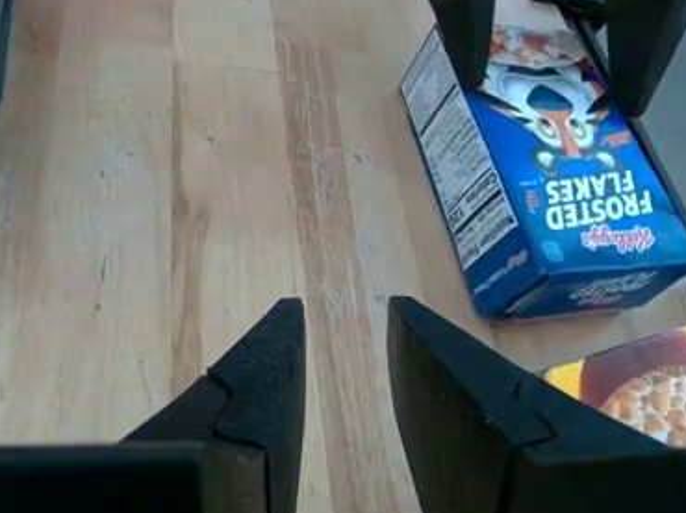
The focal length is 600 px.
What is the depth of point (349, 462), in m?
0.186
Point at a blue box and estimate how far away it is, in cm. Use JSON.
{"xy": [575, 245], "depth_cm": 20.5}
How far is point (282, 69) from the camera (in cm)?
27.1
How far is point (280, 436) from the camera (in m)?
0.068
